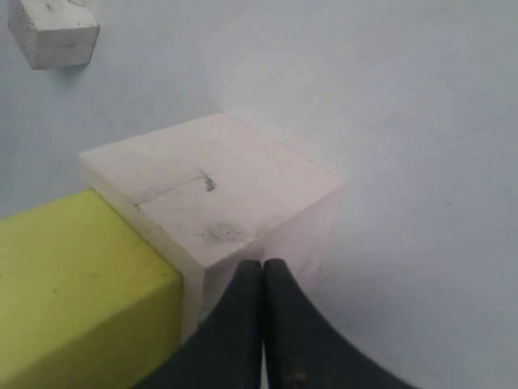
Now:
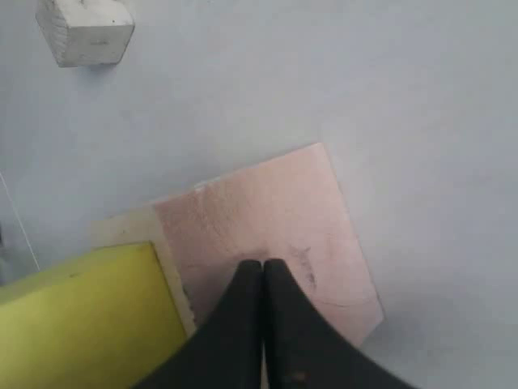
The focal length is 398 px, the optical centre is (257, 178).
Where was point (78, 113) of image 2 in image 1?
[55, 117]
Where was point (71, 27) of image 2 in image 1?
[40, 32]
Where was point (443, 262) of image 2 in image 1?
[368, 201]
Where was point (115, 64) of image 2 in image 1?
[85, 65]
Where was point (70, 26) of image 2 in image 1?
[39, 30]
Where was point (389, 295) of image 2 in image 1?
[332, 240]
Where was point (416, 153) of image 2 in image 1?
[337, 110]
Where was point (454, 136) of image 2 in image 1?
[362, 91]
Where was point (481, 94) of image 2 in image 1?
[376, 52]
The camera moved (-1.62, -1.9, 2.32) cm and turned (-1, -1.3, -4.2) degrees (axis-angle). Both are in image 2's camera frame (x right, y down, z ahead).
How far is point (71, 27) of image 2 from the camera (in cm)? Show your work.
Same point in image 1: (40, 32)
Lens distortion: small
With the camera's turn undone = (40, 32) rotated by (1, 1.3, 4.2) degrees = (62, 11)
Shift in y = 11 - 27 = -16 px
Pixels from centre = 11 - 178 = -167 px
Depth = (focal length * move down - pixels from centre * move ahead) / shift = (398 * (-1.9) - (-167) * 2.32) / (-16) = (-756.2 - (-387.44)) / (-16) = -368.76 / (-16) = 23.0 cm
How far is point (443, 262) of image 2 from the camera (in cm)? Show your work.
Same point in image 1: (368, 201)
Lens distortion: small
With the camera's turn undone = (368, 201) rotated by (1, 1.3, 4.2) degrees = (376, 203)
Shift in x = 376 - 443 = -67 px
Pixels from centre = 376 - 257 = 119 px
Depth = (focal length * move right - pixels from centre * move ahead) / shift = (398 * (-1.62) - 119 * 2.32) / (-67) = (-644.76 - 276.08) / (-67) = -920.84 / (-67) = 13.7 cm
